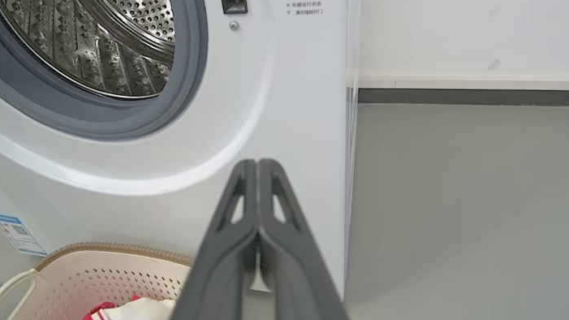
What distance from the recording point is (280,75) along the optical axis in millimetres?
372

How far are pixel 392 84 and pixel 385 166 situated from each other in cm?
25.5

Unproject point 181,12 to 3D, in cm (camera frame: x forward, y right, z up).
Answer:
(36.4, -9.7, 13.9)

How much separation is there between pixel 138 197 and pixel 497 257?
1.924 feet

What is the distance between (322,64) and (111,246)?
0.42 metres

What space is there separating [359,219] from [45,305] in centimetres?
54.7

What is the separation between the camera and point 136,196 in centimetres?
53.2

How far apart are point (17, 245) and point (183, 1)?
2.076 ft

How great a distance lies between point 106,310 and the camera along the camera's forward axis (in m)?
0.55

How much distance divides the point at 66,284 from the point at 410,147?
0.74m

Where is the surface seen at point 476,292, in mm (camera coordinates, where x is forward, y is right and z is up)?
(647, 299, -207)

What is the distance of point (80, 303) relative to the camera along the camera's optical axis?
2.036 ft

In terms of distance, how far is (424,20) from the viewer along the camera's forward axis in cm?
91.4

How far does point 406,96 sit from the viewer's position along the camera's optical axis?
1.04 meters

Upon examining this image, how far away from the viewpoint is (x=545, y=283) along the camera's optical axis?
64.9 centimetres

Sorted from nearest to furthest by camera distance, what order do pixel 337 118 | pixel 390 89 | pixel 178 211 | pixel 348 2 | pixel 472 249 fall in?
pixel 348 2
pixel 337 118
pixel 178 211
pixel 472 249
pixel 390 89

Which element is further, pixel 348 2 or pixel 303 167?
pixel 303 167

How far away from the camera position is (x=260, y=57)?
38.2 centimetres

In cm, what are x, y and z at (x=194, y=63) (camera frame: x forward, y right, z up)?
(40.0, -9.3, 9.9)

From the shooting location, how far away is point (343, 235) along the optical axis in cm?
51.5

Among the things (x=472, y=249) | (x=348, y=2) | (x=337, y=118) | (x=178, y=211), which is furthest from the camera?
(x=472, y=249)

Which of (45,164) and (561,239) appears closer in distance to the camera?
(45,164)

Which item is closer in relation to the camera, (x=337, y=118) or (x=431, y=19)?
(x=337, y=118)
